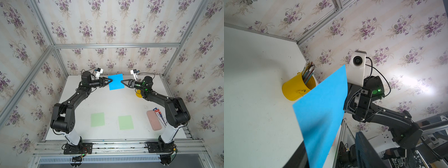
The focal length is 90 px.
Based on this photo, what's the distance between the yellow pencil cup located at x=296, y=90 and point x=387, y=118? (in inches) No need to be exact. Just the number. 15
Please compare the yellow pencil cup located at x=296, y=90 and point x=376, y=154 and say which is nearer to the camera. point x=376, y=154
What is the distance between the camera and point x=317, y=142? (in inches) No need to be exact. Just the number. 3
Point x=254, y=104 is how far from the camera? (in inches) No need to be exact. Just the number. 12
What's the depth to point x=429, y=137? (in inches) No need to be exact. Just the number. 28
